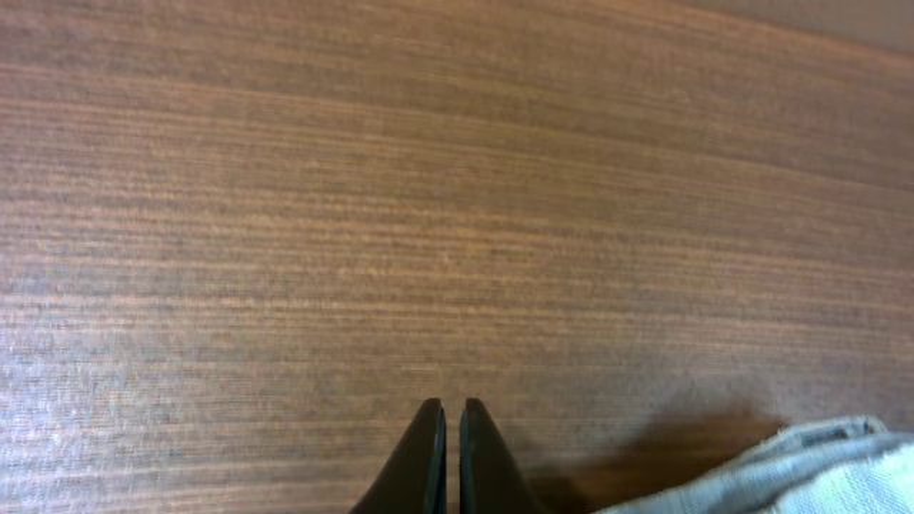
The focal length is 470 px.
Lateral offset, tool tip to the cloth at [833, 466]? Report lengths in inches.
4.6 in right

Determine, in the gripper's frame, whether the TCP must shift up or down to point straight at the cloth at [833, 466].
down

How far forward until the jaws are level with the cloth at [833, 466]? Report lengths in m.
0.028 m

